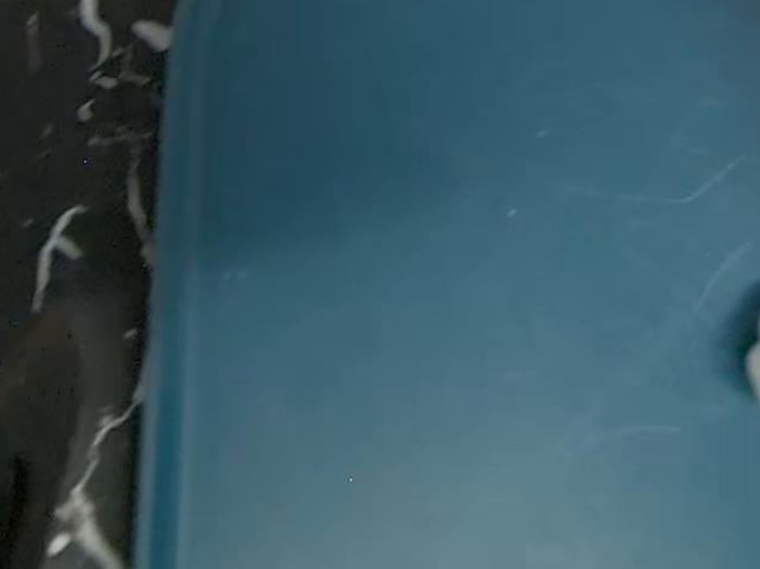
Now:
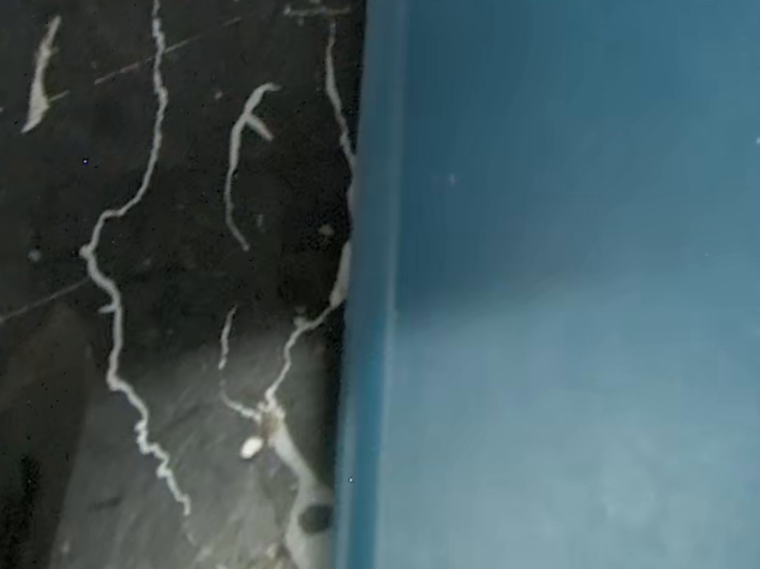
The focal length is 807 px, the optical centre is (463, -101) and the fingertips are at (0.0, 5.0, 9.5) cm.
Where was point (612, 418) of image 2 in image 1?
[388, 471]
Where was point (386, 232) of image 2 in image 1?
[183, 326]
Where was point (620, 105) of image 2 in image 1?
[391, 193]
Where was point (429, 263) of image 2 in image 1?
[222, 350]
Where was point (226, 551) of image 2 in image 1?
out of view
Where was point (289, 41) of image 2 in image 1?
[96, 167]
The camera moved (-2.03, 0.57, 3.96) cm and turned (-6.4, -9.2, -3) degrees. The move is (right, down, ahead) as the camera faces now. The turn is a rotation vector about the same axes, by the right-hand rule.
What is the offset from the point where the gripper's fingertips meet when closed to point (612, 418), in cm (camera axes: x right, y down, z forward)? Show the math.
Same point in image 1: (388, 471)
Lens distortion: small
Without the rotation = (388, 471) rotated by (6.4, 9.2, 3) degrees = (493, 342)
Disparity in x = 493 - 612 = -119 px
Pixels from centre = 493 - 463 = 30 px
Depth = (focal length · move right - pixels from centre · move ahead) / disparity = (807 · (-2.03) - 30 · 3.96) / (-119) = (-1638.21 - 118.8) / (-119) = -1757.01 / (-119) = 14.8 cm
Right of the camera ≈ 2.8 cm
Down from the camera ≈ 8.9 cm
Offset = (right, down, depth) - fingertips = (2.8, 8.9, 14.8) - (0.0, 5.0, 9.5) = (2.8, 3.9, 5.3) cm
Between the fingers? no
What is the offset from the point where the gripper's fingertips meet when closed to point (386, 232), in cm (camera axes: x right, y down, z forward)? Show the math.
Same point in image 1: (183, 326)
Lens distortion: small
Without the rotation = (183, 326) rotated by (6.4, 9.2, 3) degrees = (314, 191)
Disparity in x = 314 - 386 = -72 px
Pixels from centre = 314 - 463 = -149 px
Depth = (focal length · move right - pixels from centre · move ahead) / disparity = (807 · (-2.03) - (-149) · 3.96) / (-72) = (-1638.21 - (-590.04)) / (-72) = -1048.17 / (-72) = 14.6 cm
Right of the camera ≈ -1.4 cm
Down from the camera ≈ 5.7 cm
Offset = (right, down, depth) - fingertips = (-1.4, 5.7, 14.6) - (0.0, 5.0, 9.5) = (-1.4, 0.7, 5.1) cm
Between the fingers? no
